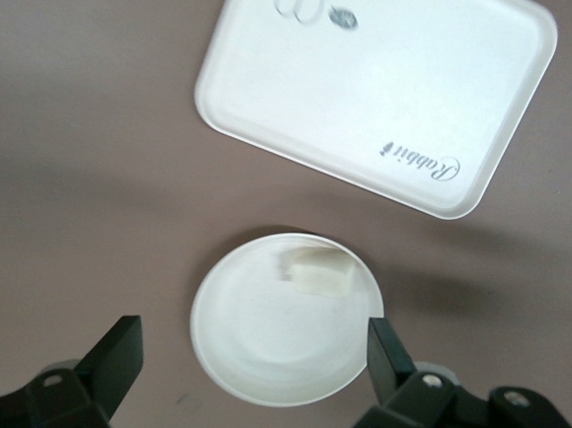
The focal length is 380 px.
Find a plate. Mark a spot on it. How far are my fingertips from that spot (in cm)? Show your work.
Where the fingertips would meet: pixel (254, 340), depth ≈ 16.4 cm
Plate: pixel (281, 346), depth ≈ 41.9 cm
Forward = object depth - fingertip depth = 41.9 - 16.4 = 25.5 cm
Right of the fingertips ≈ 1.3 cm
Down from the fingertips ≈ 10.4 cm
Straight-line distance = sqrt(forward^2 + right^2 + down^2) = sqrt(25.5^2 + 1.3^2 + 10.4^2) = 27.6 cm
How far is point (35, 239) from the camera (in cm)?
37.2
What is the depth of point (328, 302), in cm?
41.1
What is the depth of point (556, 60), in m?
0.379
